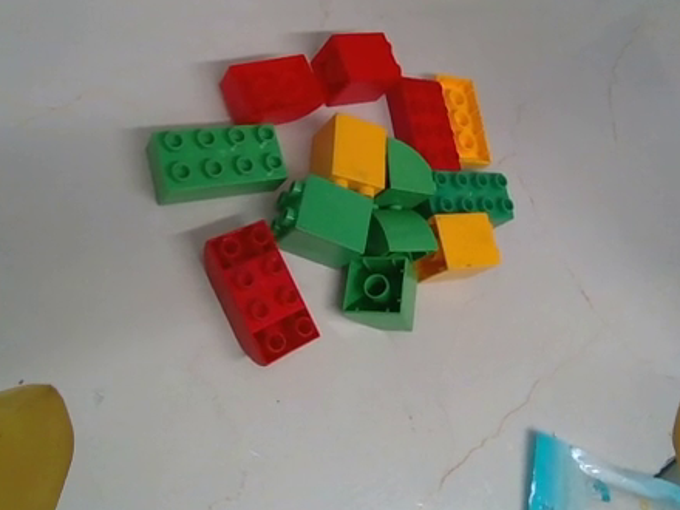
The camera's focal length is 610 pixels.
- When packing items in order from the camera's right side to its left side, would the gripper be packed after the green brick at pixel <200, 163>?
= no
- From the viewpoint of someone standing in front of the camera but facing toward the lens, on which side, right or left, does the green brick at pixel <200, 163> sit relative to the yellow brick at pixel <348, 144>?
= right
